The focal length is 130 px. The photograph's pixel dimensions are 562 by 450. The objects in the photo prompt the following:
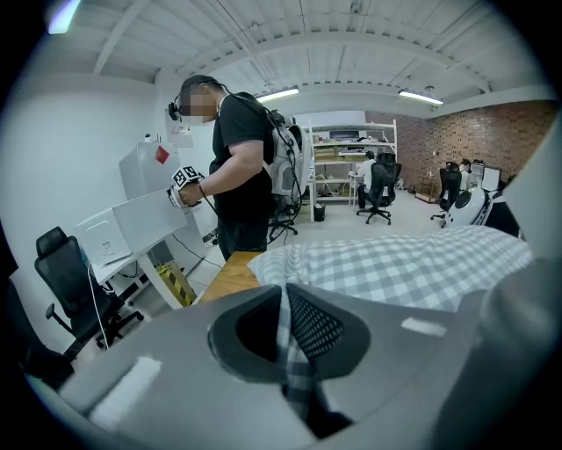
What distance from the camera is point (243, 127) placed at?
0.38m

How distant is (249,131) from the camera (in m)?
0.38

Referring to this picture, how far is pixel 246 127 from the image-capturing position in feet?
1.24
